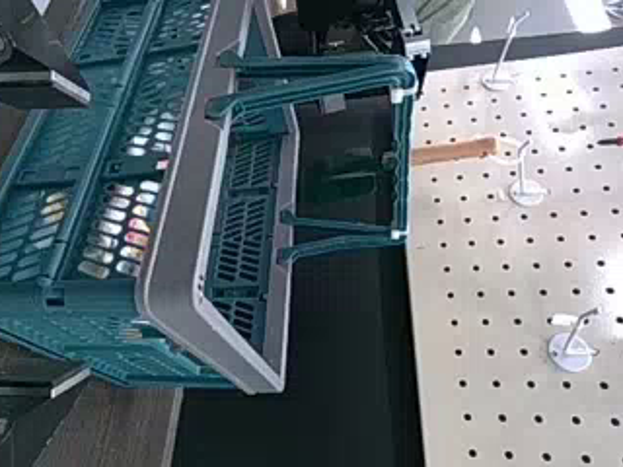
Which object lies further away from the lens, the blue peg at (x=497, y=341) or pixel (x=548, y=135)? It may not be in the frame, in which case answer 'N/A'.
N/A
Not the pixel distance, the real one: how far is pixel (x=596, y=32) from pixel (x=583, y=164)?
approx 25.2 cm
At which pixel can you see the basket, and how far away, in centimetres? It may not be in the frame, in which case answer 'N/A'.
(x=183, y=242), 18.8 cm
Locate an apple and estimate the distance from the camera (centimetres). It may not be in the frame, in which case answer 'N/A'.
N/A
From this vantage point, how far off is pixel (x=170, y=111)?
Depth: 29.1 cm.
